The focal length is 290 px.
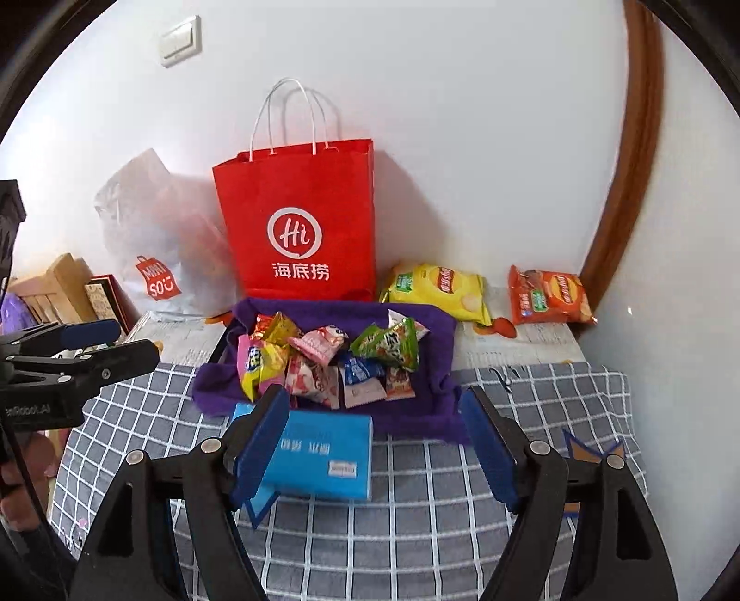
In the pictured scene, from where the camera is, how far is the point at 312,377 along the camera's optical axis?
13.45 inches

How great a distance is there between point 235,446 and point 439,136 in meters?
0.46

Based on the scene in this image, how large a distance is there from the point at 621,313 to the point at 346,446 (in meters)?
0.56

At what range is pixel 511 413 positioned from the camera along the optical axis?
1.087 feet

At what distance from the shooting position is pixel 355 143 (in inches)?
14.88

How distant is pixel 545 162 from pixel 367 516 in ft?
1.88

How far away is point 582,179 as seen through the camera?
14.93 inches

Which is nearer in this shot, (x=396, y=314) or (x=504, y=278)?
(x=396, y=314)

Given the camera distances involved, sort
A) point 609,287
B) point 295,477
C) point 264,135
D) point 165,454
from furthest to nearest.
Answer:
point 609,287 > point 264,135 > point 165,454 > point 295,477

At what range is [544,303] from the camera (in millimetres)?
459

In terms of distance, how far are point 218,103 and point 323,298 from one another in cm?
39.2

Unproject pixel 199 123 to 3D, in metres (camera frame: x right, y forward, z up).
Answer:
(-0.304, 0.337, 0.331)

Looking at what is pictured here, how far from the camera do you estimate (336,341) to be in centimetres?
37.9

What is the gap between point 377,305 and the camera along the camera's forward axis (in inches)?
17.89

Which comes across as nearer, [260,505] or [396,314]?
[260,505]

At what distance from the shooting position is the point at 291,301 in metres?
0.46

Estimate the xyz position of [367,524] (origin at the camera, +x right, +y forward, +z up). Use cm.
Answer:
(-0.9, 23.8, -21.6)
